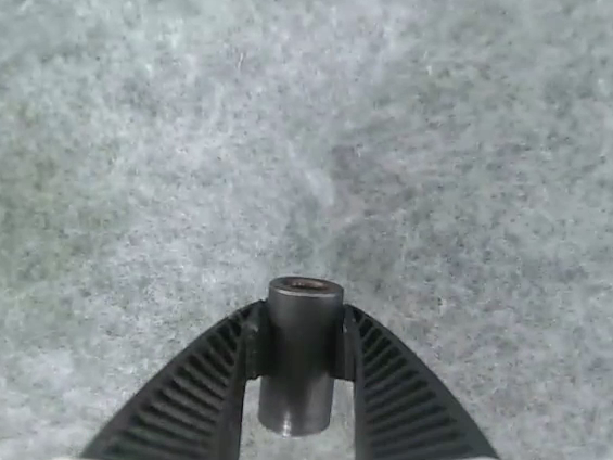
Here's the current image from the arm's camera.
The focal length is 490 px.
Prompt: If you measured straight from the dark sleeve at (301, 359) to the surface at (335, 135) with a ruler, what would you get?
Response: Just about 6.6 cm.

Prompt: How far does the camera sit from the dark sleeve at (301, 359)?
Response: It's roughly 11.8 cm from the lens.

Prompt: The surface at (183, 251) and the surface at (611, 408): distance?
Response: It's about 14.2 cm.

Prompt: Compute the depth of the surface at (531, 292) in camera coordinates.
Response: Roughly 14.6 cm from the viewpoint.

Prompt: Estimate how far from the lens the surface at (611, 408) is.
Response: Somewhere near 14.7 cm.

Prompt: Can you measure the surface at (531, 292) to the surface at (183, 234)?
Response: Just about 10.8 cm.

Prompt: Camera-to-surface at (183, 234) range?
Response: Around 15.1 cm.

Prompt: depth of the surface at (183, 251)
Response: I'd say 15.2 cm.

